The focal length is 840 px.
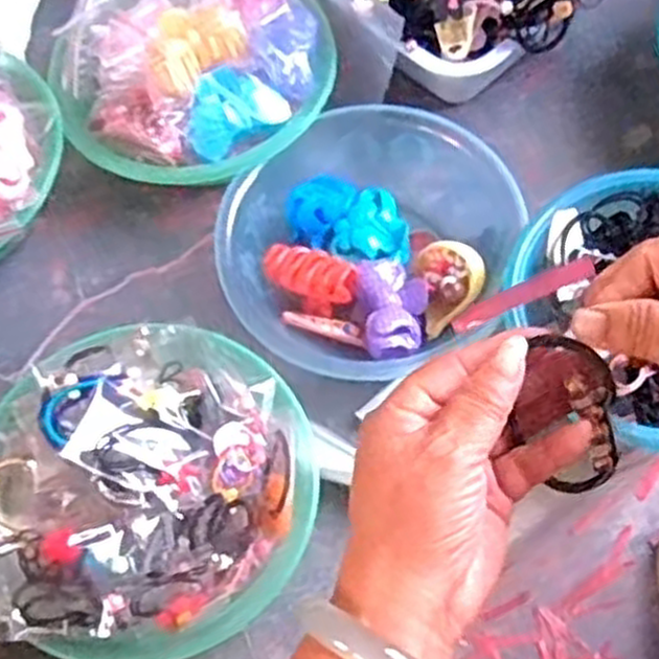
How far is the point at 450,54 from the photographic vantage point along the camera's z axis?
0.732 metres

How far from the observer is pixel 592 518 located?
78.8 cm

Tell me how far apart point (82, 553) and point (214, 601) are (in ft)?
0.298

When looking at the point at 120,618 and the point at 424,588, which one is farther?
the point at 120,618

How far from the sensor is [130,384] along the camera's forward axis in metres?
0.588

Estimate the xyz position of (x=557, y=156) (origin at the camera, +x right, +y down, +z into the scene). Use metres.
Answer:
(0.211, -0.159, 0.774)

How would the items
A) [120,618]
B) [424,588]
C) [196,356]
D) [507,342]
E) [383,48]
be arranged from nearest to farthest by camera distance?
[424,588] < [507,342] < [120,618] < [196,356] < [383,48]

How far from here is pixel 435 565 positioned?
29.6 centimetres

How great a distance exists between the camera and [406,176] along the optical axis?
737 millimetres

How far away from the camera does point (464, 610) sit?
0.313 metres

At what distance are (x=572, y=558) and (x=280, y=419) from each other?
13.99 inches

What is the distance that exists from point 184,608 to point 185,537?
1.82 inches

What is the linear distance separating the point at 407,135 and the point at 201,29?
0.183 meters

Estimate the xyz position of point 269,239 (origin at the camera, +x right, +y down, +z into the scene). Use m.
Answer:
(-0.049, -0.075, 0.720)

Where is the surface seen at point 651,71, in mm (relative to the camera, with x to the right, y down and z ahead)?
(290, -232, 753)

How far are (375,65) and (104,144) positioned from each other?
243 mm

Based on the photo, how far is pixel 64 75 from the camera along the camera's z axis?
2.463 feet

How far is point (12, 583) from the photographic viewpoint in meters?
0.549

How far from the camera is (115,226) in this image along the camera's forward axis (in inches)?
29.94

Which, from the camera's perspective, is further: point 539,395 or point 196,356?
point 196,356

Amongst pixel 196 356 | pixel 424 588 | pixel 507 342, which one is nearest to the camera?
pixel 424 588

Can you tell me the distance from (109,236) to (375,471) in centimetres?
50.6
